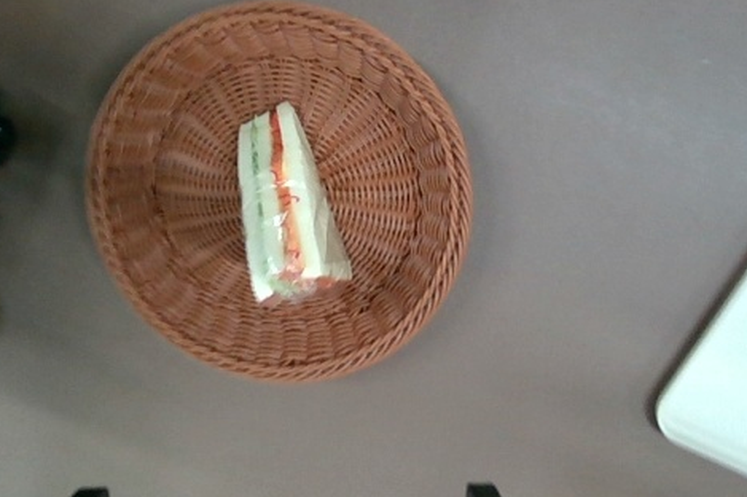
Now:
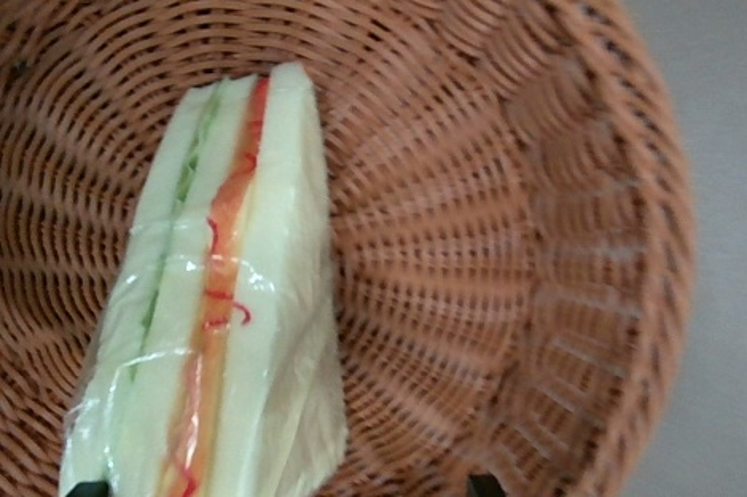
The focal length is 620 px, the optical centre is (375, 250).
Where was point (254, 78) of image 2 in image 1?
[266, 113]
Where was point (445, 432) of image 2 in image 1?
[396, 254]
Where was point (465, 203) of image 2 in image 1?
[373, 144]
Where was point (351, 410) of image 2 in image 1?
[349, 254]
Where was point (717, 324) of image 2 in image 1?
[513, 170]
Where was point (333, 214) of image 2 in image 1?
[317, 162]
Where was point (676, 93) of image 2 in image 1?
[459, 67]
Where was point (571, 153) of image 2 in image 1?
[409, 110]
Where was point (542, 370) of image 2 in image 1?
[428, 210]
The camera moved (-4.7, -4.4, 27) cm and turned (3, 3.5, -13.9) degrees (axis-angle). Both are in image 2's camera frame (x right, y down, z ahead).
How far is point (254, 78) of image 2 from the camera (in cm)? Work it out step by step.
In image 1: (266, 113)
Lens distortion: small
Without the rotation = (266, 113) rotated by (-3, -3.5, 13.9) degrees = (261, 118)
Shift in y = 118 - 78 = 40 px
Pixels from centre = 118 - 250 = -132 px
Depth = (focal length · move down - pixels from centre · move ahead) / shift = (620 · (-4.4) - (-132) · 27) / 40 = (-2728 - (-3564)) / 40 = 836 / 40 = 20.9 cm
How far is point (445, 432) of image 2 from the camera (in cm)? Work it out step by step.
In image 1: (396, 254)
Lens distortion: small
Without the rotation = (396, 254) rotated by (-3, -3.5, 13.9) degrees = (353, 287)
Shift in y = 287 - 432 = -145 px
Pixels from centre = 287 - 250 = 37 px
Depth = (focal length · move down - pixels from centre · move ahead) / shift = (620 · (-4.4) - 37 · 27) / (-145) = (-2728 - 999) / (-145) = -3727 / (-145) = 25.7 cm
